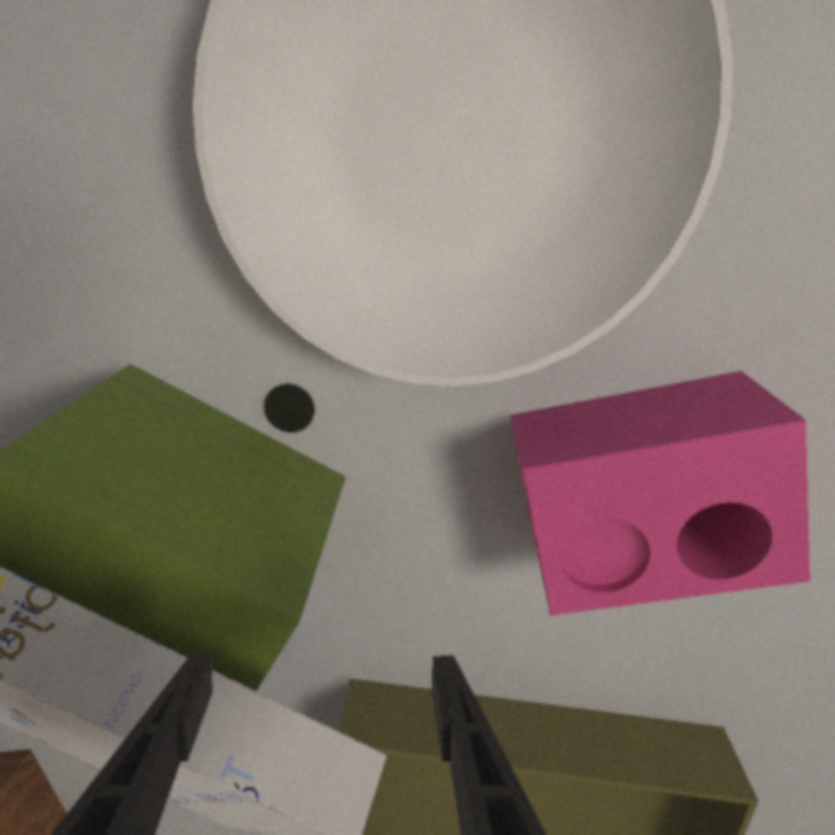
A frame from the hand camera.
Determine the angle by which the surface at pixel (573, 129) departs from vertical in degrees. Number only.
88
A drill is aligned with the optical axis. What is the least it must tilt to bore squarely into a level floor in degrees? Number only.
22
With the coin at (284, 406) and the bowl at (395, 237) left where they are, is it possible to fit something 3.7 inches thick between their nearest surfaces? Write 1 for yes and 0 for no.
0
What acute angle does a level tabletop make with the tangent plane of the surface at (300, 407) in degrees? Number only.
0
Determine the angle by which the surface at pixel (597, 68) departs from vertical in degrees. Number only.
63
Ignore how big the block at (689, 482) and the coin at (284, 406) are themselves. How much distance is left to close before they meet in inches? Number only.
3.2
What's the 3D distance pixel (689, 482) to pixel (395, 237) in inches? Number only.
5.3
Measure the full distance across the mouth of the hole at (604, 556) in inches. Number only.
1.2
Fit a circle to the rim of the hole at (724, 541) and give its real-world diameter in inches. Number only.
1.2
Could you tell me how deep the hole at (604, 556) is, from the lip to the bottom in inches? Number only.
0.2
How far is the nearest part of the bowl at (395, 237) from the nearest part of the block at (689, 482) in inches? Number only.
1.1
